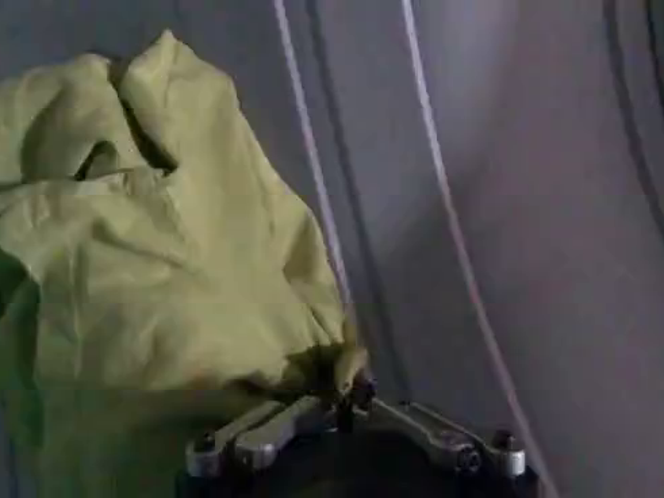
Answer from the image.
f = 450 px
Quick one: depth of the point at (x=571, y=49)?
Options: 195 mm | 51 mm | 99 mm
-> 195 mm
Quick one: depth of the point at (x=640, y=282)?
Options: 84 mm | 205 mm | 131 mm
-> 205 mm
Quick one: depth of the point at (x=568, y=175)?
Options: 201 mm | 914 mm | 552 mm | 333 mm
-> 201 mm
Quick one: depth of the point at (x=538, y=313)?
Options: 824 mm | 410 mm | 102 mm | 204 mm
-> 204 mm
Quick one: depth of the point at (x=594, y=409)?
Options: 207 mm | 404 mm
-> 207 mm
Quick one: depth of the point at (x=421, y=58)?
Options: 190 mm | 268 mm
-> 190 mm
